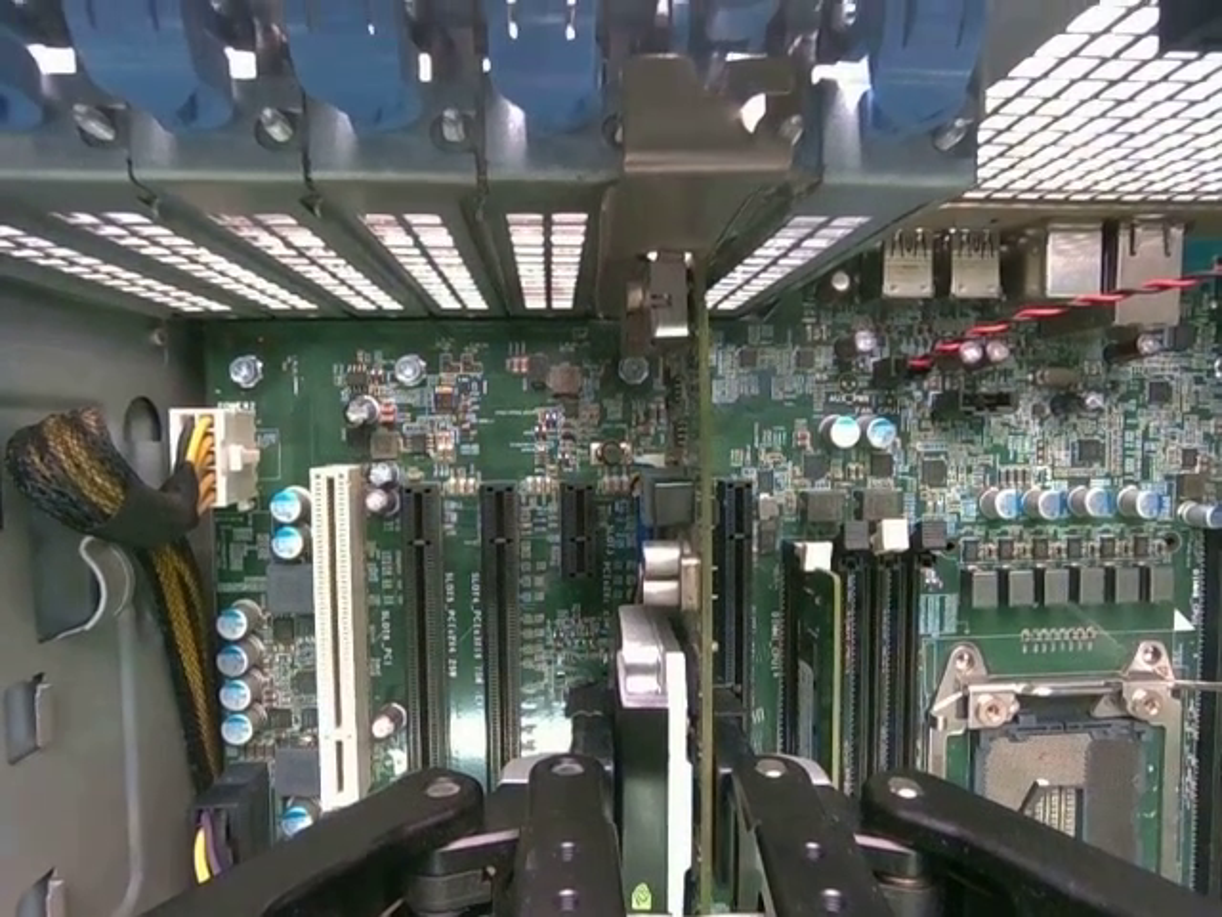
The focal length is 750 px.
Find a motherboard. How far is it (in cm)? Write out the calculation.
Pixel: (957, 558)
Edges: (217, 529), (1202, 584)
Size in pixels = √((1202 - 217)² + (584 - 529)²) = 987 px
Actual size ≈ 27.5 cm
Depth = focal length · actual size / size in pixels = 750 · 27.5 / 987 = 20.9 cm
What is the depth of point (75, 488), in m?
0.127
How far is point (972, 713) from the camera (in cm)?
20.8
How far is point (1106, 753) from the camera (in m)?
0.213
